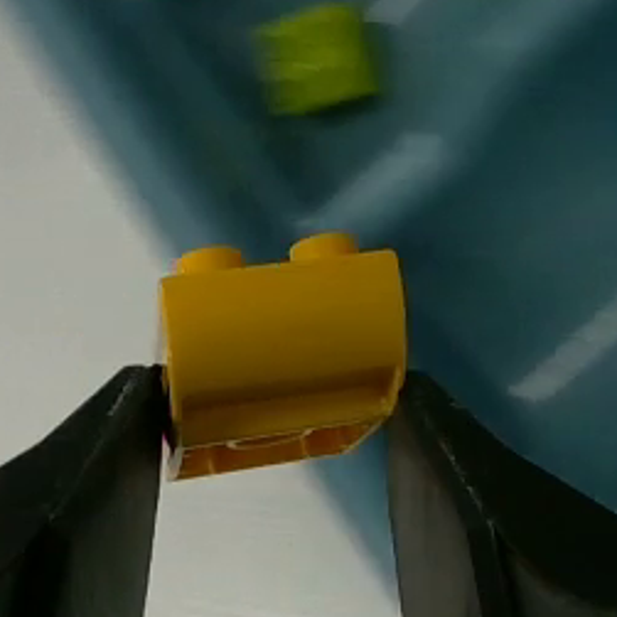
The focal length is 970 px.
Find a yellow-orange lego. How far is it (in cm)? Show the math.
Pixel: (283, 350)
Endpoints: (165, 367), (404, 338)
Size in the image = √((404 − 165)² + (367 − 338)²) = 241 px
Real size ≈ 3.0 cm
Distance from the camera = focal length × real size ÷ size in the image = 970 × 3.0 ÷ 241 = 12.1 cm
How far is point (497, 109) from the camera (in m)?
0.26
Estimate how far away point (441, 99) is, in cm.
33.0
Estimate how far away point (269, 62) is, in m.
0.34
